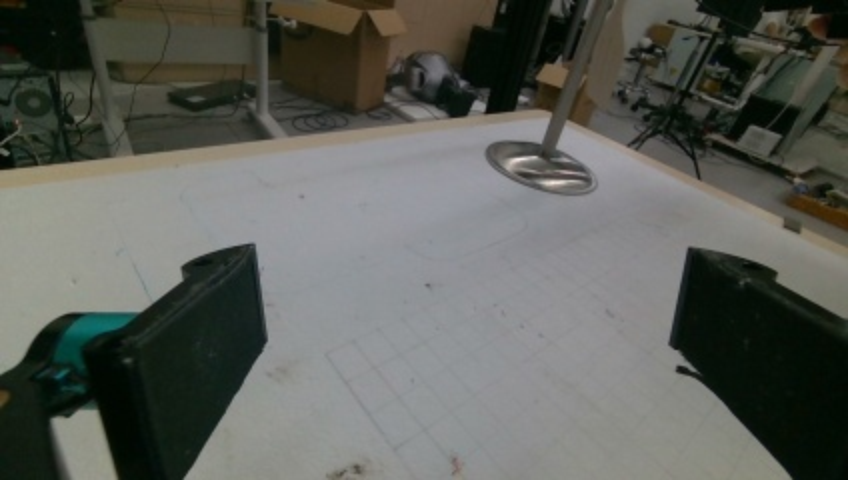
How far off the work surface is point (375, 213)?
0.000 m
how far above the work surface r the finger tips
0.145 m
